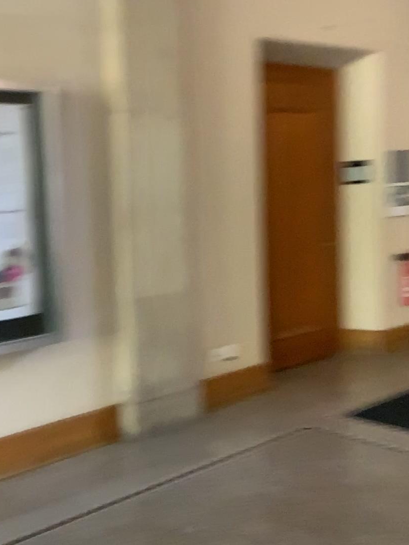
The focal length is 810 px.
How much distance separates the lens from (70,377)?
4.98m

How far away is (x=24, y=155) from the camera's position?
4608 mm

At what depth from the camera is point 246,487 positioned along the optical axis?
14.1 ft

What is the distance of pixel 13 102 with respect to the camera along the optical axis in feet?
14.9

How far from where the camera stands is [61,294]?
4.88 meters

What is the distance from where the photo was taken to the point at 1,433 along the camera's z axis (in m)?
4.62
